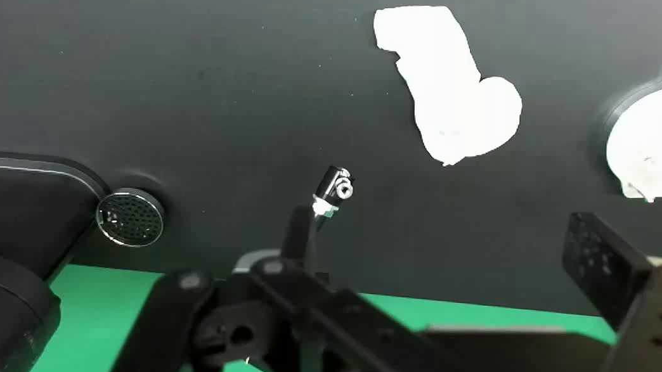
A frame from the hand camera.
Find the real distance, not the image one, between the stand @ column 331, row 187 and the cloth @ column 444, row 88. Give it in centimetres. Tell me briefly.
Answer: I'd say 21.9 centimetres.
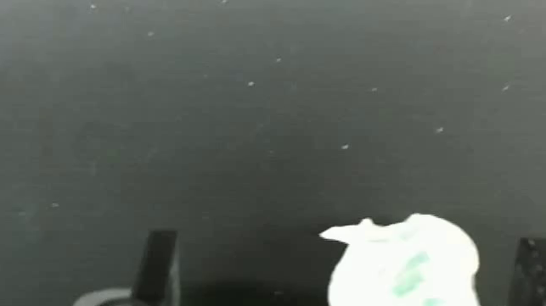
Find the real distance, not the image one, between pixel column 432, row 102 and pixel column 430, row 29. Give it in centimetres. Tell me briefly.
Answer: I'd say 3.5 centimetres.
